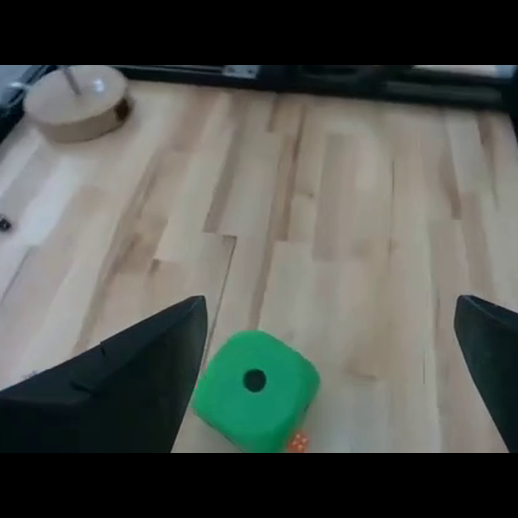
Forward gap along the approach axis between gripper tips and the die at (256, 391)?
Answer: 0.136 metres
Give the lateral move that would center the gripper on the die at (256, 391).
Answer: left by 0.041 metres
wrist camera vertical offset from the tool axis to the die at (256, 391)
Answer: down by 0.146 metres
